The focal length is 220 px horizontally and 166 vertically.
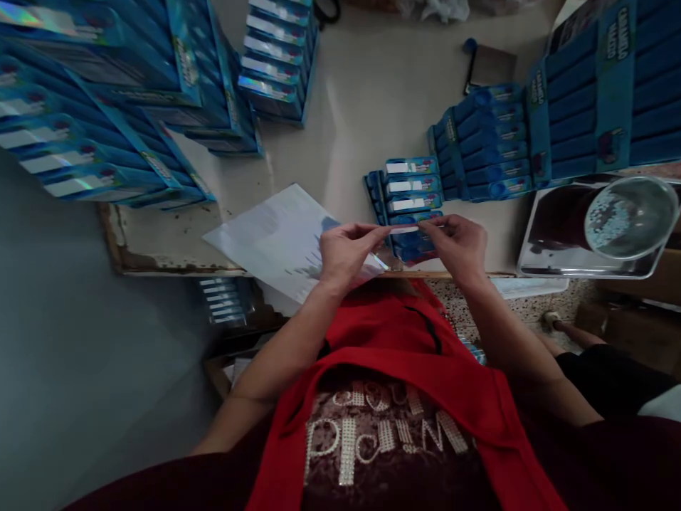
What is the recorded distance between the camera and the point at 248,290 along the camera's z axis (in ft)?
3.035

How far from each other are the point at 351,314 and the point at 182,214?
463 millimetres

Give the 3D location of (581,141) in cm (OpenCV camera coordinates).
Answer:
(31.1, -20.0, 22.3)

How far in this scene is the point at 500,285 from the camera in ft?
3.727

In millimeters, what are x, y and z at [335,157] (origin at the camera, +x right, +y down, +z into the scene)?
(-7, -283, 495)

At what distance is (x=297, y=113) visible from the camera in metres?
0.427

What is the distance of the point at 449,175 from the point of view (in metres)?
0.431

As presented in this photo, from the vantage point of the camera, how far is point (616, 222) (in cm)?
50.0

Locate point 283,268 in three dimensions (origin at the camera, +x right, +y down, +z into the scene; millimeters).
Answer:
(-126, 39, 574)

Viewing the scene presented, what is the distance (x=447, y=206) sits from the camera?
621 mm

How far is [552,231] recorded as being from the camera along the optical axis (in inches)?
21.23

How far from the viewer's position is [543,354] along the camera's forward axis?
9.60 inches

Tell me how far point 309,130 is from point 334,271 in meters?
0.419

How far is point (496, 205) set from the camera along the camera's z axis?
534mm

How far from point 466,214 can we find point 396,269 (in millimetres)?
309
